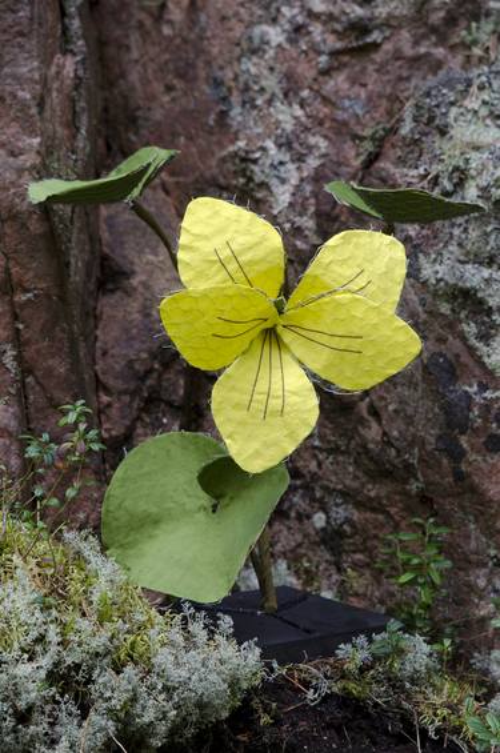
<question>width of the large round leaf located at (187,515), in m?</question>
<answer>0.2 metres.</answer>
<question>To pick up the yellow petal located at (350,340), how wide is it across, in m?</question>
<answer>0.1 metres.</answer>
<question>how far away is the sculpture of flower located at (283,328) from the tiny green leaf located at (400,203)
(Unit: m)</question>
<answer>0.2 metres.</answer>
